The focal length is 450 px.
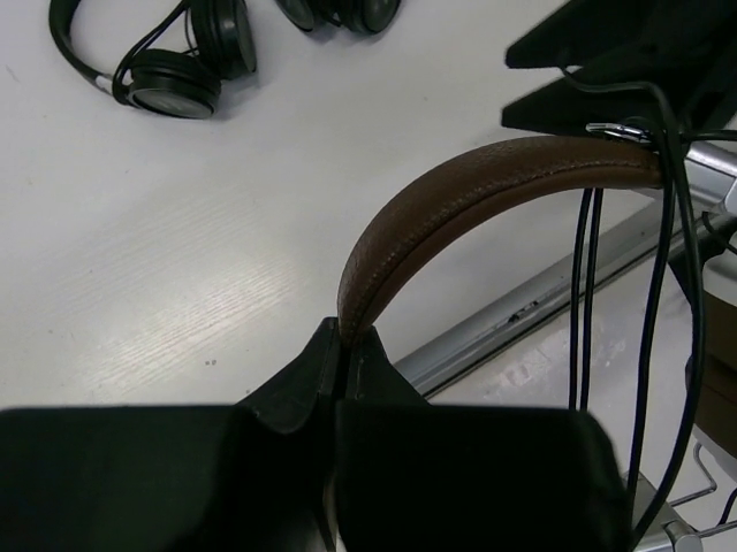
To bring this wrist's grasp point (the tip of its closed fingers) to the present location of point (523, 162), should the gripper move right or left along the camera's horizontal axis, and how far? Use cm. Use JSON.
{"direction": "right", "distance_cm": 4.2}

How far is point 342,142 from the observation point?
408mm

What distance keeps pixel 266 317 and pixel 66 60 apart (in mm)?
278

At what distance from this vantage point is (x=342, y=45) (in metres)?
0.41

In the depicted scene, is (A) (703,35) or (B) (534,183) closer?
(B) (534,183)

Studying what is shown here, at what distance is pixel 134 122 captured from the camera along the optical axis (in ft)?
1.27

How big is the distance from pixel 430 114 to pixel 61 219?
33.4 cm

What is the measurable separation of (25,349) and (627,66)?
1.493ft

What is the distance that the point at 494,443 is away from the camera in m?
0.03

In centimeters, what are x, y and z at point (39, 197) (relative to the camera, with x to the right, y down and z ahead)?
(-27.5, -6.9, 37.4)

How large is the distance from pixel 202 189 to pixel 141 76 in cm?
9.6

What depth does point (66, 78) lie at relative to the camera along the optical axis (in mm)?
381

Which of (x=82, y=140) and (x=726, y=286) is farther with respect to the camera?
(x=82, y=140)

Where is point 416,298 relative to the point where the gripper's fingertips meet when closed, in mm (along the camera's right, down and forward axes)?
(49, 0, 261)

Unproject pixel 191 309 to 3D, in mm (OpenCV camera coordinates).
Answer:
(-151, 25, 385)

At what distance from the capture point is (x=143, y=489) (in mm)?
30

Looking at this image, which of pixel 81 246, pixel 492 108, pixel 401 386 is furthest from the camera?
pixel 492 108

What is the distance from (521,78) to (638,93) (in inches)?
10.06

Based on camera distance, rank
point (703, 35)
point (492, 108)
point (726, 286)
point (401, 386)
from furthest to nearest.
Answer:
point (492, 108)
point (703, 35)
point (726, 286)
point (401, 386)

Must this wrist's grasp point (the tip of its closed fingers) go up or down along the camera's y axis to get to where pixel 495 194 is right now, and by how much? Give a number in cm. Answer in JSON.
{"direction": "up", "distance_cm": 3.6}

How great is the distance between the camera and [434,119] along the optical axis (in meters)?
0.42

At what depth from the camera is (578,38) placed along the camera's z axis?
9.47 inches

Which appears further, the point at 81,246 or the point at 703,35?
the point at 81,246

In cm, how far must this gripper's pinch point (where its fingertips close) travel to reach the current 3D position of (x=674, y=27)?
17.2

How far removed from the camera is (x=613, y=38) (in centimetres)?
23.7

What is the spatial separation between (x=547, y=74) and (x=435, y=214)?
40.9cm

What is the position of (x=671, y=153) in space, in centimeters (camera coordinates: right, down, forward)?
(7.3, -3.0, 10.7)
